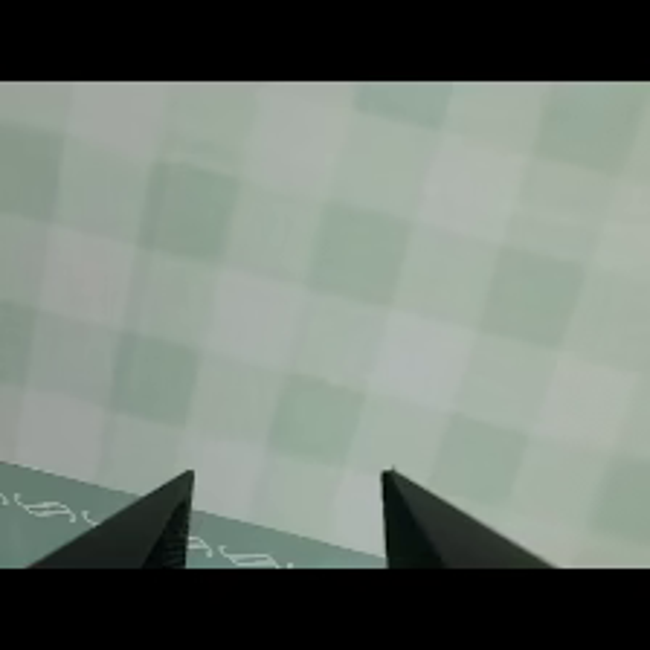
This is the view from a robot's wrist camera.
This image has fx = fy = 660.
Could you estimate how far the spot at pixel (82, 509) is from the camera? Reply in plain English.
The camera is separated from the spot at pixel (82, 509) by 32.8 centimetres.
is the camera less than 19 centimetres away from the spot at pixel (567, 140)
no
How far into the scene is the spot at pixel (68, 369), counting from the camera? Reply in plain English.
Measured from the camera, the spot at pixel (68, 369) is 33.2 centimetres away.
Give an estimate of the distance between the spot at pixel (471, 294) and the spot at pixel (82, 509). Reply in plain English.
The actual distance between the spot at pixel (471, 294) and the spot at pixel (82, 509) is close to 21.5 centimetres.
